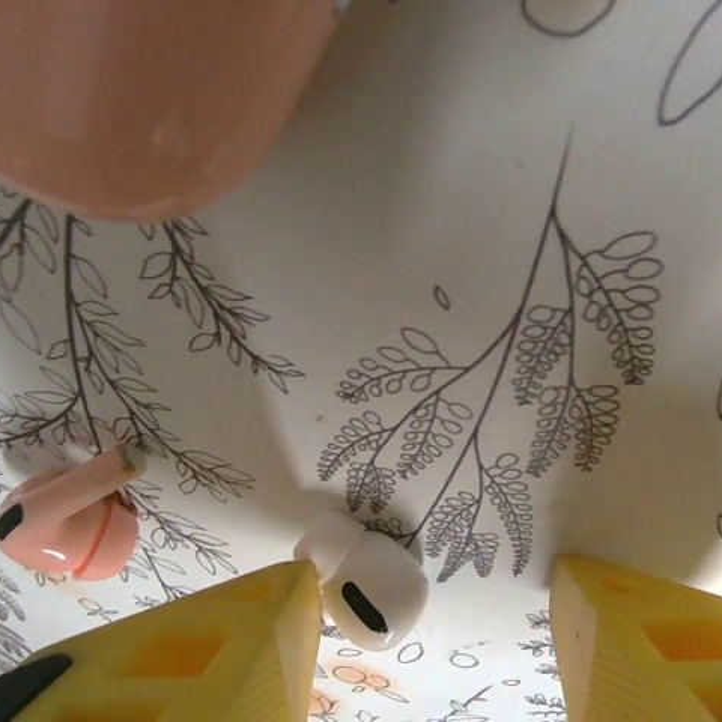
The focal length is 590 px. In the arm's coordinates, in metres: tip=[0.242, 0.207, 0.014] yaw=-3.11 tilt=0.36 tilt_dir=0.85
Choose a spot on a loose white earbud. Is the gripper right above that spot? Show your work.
Loose white earbud: pixel (364, 585)
Where the gripper would land: (436, 584)
Offset right in the picture ≈ -0.010 m
Offset up in the picture ≈ 0.006 m
Picture right, in the arm's axes = (cos(yaw), sin(yaw)) = (cos(-3.11), sin(-3.11)) = (-1.000, -0.032)
Picture up, in the arm's axes = (-sin(yaw), cos(yaw)) = (0.032, -1.000)
Move = offset right · picture right + offset up · picture up = -0.010 · (-1.000, -0.032) + 0.006 · (0.032, -1.000) = (0.010, -0.006) m
New position = tip + move = (0.242, 0.207) + (0.010, -0.006) = (0.252, 0.201) m
Distance to move = √(0.010² + (-0.006)²) = 0.012 m
Lined up (within 0.02 m)? 0.012 < 0.02, so yes
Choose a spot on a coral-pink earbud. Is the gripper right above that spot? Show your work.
Coral-pink earbud: pixel (65, 519)
Where the gripper would land: (436, 584)
Offset right in the picture ≈ -0.059 m
Offset up in the picture ≈ 0.010 m
Picture right, in the arm's axes = (cos(yaw), sin(yaw)) = (cos(-3.11), sin(-3.11)) = (-1.000, -0.032)
Picture up, in the arm's axes = (-sin(yaw), cos(yaw)) = (0.032, -1.000)
Move = offset right · picture right + offset up · picture up = -0.059 · (-1.000, -0.032) + 0.010 · (0.032, -1.000) = (0.059, -0.008) m
New position = tip + move = (0.242, 0.207) + (0.059, -0.008) = (0.301, 0.199) m
Distance to move = √(0.059² + (-0.008)²) = 0.060 m
Lined up (within 0.02 m)? 0.060 ≥ 0.02, so no
